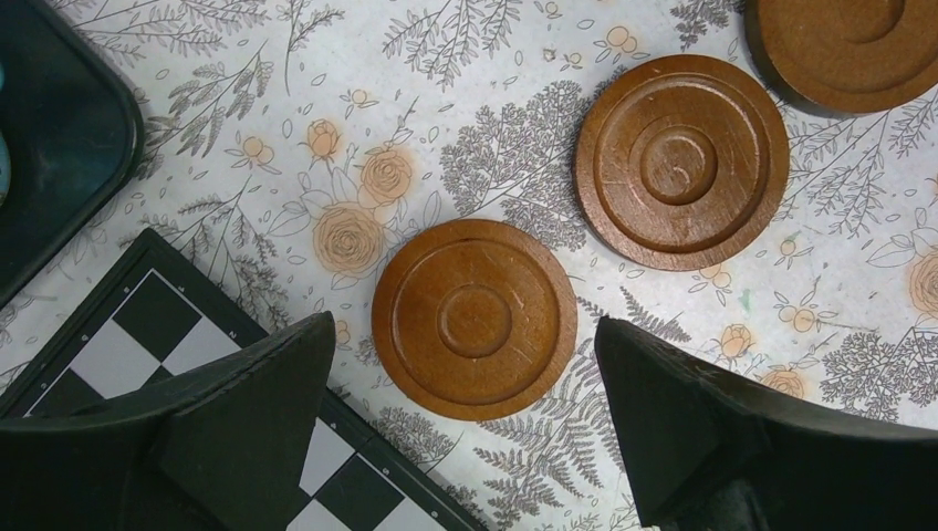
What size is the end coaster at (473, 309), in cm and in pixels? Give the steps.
True size ≈ 10.8 cm
Edges: (372, 320), (575, 320)
Size in pixels = 575 − 372 = 203 px
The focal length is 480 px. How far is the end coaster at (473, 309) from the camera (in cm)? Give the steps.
Distance from the camera = focal length × true size ÷ size in pixels = 480 × 10.8 ÷ 203 = 25.5 cm
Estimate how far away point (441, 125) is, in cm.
25.3
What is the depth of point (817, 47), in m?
0.236
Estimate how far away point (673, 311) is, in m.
0.261
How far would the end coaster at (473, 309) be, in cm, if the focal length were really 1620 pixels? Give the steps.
Distance from the camera = focal length × true size ÷ size in pixels = 1620 × 10.8 ÷ 203 = 86.2 cm
